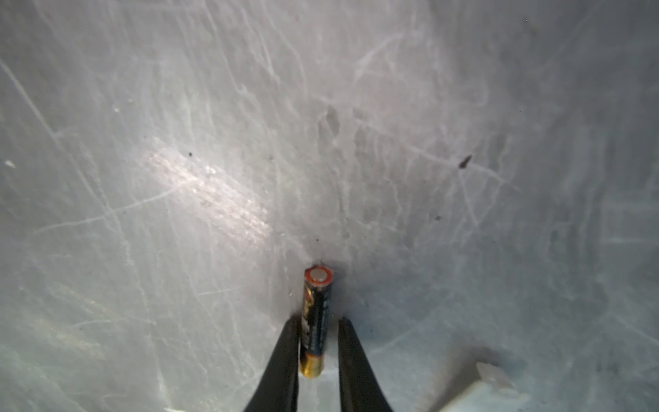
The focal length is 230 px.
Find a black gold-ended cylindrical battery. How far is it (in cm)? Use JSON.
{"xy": [319, 276], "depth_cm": 8.2}
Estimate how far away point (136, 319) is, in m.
0.100
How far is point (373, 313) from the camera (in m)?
0.093
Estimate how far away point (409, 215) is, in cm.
7.9
